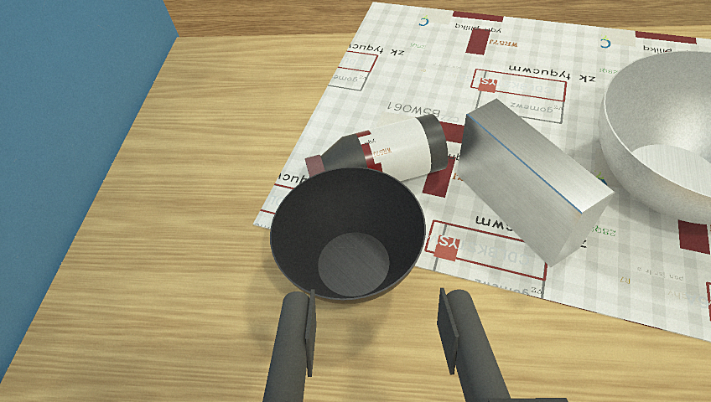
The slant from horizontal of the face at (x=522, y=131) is 0 deg.
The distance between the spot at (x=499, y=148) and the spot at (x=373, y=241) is 0.12 m.
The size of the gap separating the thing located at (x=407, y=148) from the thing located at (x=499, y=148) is 0.01 m.
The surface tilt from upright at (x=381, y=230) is 33 deg.
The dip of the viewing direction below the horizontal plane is 54 deg.
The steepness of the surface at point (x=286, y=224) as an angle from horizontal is 70 deg.
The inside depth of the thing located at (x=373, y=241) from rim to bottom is 0.05 m.
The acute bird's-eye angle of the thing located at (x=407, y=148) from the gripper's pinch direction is 15 deg.
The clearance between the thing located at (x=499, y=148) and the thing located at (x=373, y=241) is 0.07 m.
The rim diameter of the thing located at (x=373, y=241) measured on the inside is 0.10 m.
